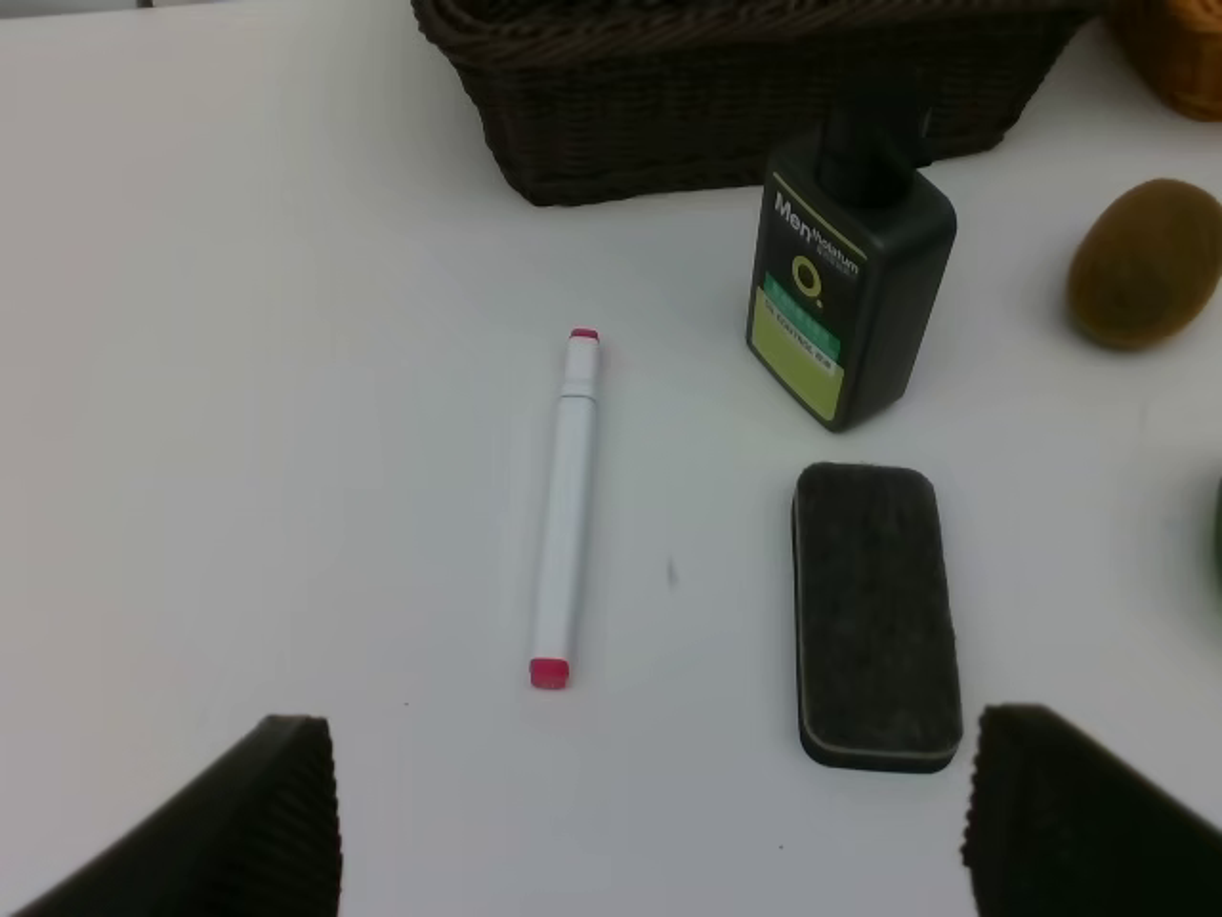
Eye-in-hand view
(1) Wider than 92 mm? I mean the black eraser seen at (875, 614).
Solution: No
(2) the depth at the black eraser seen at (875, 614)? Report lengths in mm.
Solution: It's about 383 mm away.
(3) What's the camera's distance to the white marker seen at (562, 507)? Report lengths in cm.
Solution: Approximately 42.1 cm.
